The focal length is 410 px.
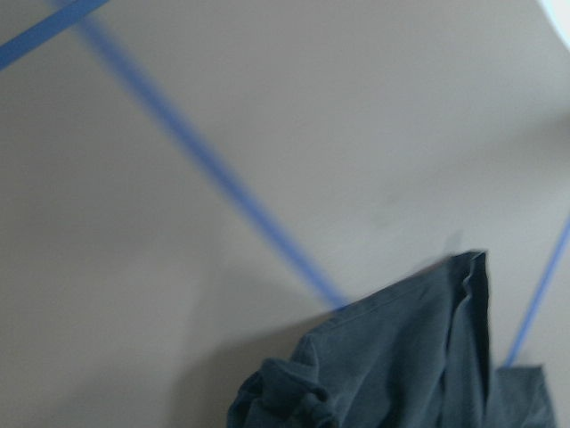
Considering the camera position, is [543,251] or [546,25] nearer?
[543,251]

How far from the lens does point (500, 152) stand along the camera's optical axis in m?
0.363

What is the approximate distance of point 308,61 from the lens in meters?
0.285

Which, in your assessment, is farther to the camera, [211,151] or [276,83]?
[276,83]

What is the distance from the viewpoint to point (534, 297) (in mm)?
360

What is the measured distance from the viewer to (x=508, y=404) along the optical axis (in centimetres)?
32.8

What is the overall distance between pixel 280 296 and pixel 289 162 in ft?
0.280

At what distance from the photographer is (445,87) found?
34.3 centimetres

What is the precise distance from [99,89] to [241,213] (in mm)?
103

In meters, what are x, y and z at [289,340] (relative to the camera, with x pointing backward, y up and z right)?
(-0.252, -0.075, 0.002)

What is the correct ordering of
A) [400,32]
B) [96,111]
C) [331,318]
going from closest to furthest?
[96,111]
[331,318]
[400,32]

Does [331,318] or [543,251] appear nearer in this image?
[331,318]

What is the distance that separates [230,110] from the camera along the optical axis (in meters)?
0.254

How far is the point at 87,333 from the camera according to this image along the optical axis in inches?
8.13

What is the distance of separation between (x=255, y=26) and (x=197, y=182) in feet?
0.369

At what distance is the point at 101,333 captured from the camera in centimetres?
20.9

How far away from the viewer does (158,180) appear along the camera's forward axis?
230 millimetres

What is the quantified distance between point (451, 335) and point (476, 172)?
0.136 m

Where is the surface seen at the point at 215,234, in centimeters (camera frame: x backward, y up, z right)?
(-24.1, -1.1, -4.0)

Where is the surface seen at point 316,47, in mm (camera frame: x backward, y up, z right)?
(-289, 118, 22)

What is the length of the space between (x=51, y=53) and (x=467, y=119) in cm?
30.7

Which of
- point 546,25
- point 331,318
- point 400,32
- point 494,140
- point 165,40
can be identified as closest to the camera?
point 165,40

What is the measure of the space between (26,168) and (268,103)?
0.142m
